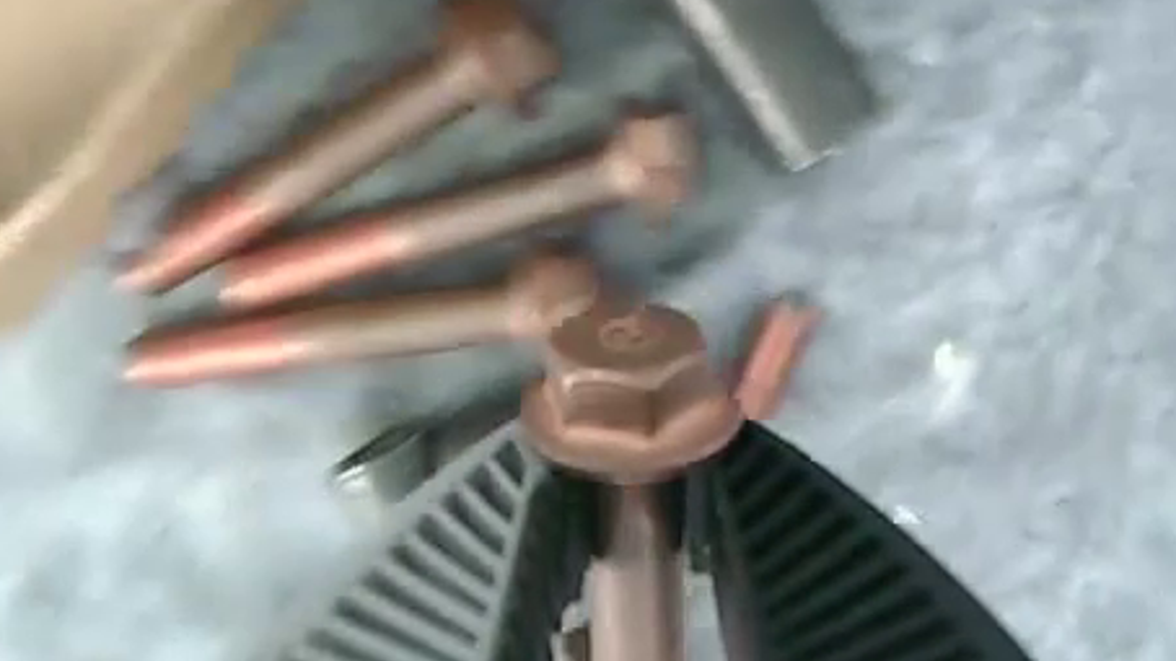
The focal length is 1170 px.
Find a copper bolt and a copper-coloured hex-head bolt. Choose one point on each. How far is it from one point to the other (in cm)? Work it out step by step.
Copper bolt: pixel (643, 164), depth ≈ 16.1 cm
Copper-coloured hex-head bolt: pixel (547, 289), depth ≈ 16.6 cm
Offset in the image plane ≈ 2.2 cm
Depth offset = 16.6 - 16.1 = 0.5 cm
Distance = √(offset in the image plane² + depth offset²) = √(2.2² + 0.5²) = 2.3 cm
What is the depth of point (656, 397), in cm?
11.4
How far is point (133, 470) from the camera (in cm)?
18.4
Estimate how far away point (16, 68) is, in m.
0.164
